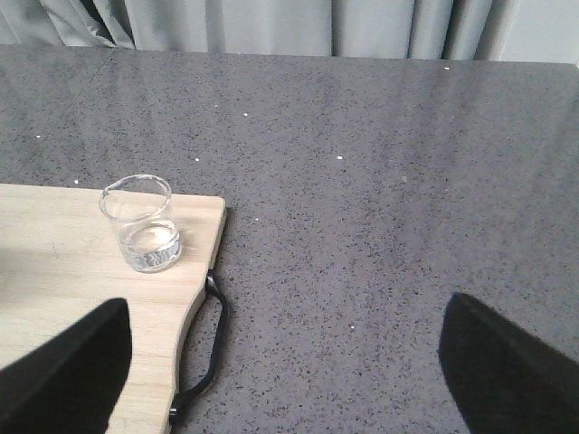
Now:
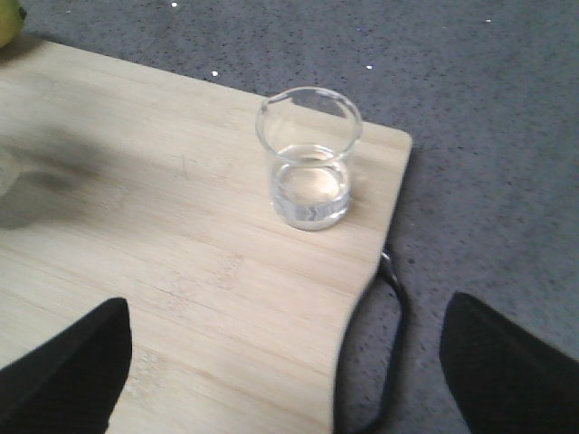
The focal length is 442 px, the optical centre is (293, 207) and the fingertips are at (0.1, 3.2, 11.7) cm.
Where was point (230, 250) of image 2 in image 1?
[95, 297]
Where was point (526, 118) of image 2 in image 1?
[304, 176]
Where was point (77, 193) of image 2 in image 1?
out of view
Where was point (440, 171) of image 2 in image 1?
[249, 219]
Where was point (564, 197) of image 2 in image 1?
[327, 220]
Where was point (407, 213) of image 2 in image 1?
[228, 250]
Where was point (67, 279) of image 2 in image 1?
out of view
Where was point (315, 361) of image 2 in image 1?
[161, 351]
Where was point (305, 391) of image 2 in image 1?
[154, 370]
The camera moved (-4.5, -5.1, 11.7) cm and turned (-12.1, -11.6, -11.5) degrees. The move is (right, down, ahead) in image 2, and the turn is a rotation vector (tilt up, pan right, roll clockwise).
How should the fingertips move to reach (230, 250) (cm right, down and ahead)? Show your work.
Match in image 1: (95, 297)
Lens distortion: small
Corrected for the turn = (95, 297) rotated by (12.1, 11.6, 11.5) degrees = (192, 171)
Parallax in y = 171 - 250 = -79 px
Pixels from centre = 171 - 207 = -36 px
Depth = (focal length * move down - pixels from centre * move ahead) / parallax = (442 * (-5.1) - (-36) * 11.7) / (-79) = (-2254.2 - (-421.2)) / (-79) = -1833 / (-79) = 23.2 cm
Right of the camera = (x - centre x) * depth / focal length = (230 - 293) * 23.2 / 442 = -3.3 cm
Down from the camera = (y - centre y) * depth / focal length = (250 - 207) * 23.2 / 442 = 2.3 cm
From the fingertips = (right, down, depth) - fingertips = (-3.3, 2.3, 23.2) - (0.1, 3.2, 11.7) = (-3.4, -0.9, 11.5) cm
Is that point where the fingertips would close? no
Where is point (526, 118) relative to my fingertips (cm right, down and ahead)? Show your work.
Match in image 1: (304, 176)
Lens distortion: small
Corrected for the turn = (304, 176) rotated by (12.1, 11.6, 11.5) degrees = (413, 90)
Parallax in x = 413 - 526 = -113 px
Pixels from centre = 413 - 293 = 120 px
Depth = (focal length * move right - pixels from centre * move ahead) / parallax = (442 * (-4.5) - 120 * 11.7) / (-113) = (-1989 - 1404) / (-113) = -3393 / (-113) = 30.0 cm
Right of the camera ~ 15.7 cm
Down from the camera ~ -5.9 cm
From the fingertips = (right, down, depth) - fingertips = (15.7, -5.9, 30.0) - (0.1, 3.2, 11.7) = (15.6, -9.1, 18.3) cm
Is that point where the fingertips would close? no
